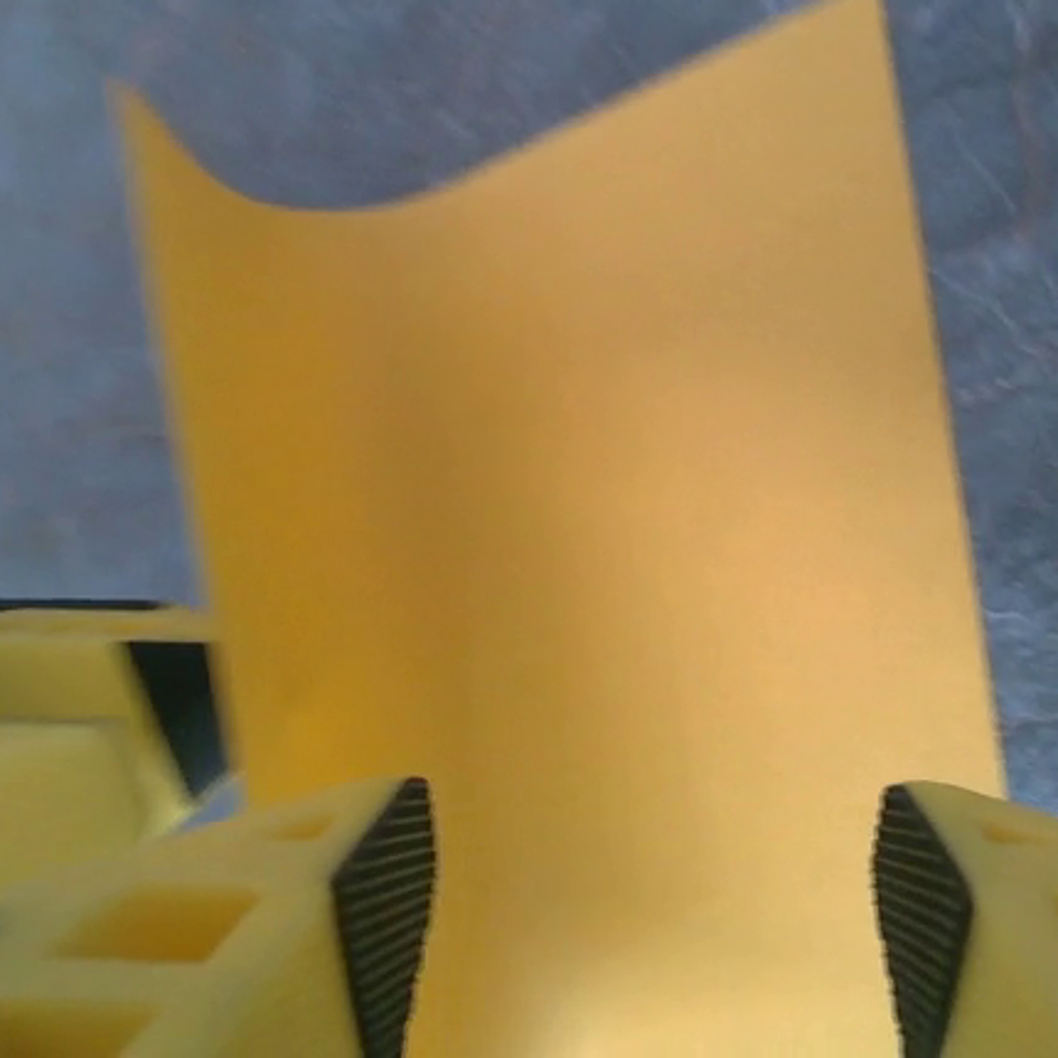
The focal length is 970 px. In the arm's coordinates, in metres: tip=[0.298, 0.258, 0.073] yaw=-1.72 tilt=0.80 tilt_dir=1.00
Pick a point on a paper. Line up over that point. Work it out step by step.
Paper: pixel (569, 444)
Spot straight below the gripper: (929, 666)
Offset right in the image ~ -0.070 m
Offset up in the image ~ 0.025 m
Image right, in the arm's axes = (cos(yaw), sin(yaw)) = (cos(-1.72), sin(-1.72)) = (-0.149, -0.989)
Image up, in the arm's axes = (-sin(yaw), cos(yaw)) = (0.989, -0.149)
Move = offset right * image right + offset up * image up = -0.070 * (-0.149, -0.989) + 0.025 * (0.989, -0.149) = (0.035, 0.066) m
Target = tip + move = (0.298, 0.258) + (0.035, 0.066) = (0.333, 0.324) m
Length of the move = sqrt(0.035**2 + 0.066**2) = 0.075 m
Lined up before moving (within 0.02 m)? 0.075 >= 0.02, so no
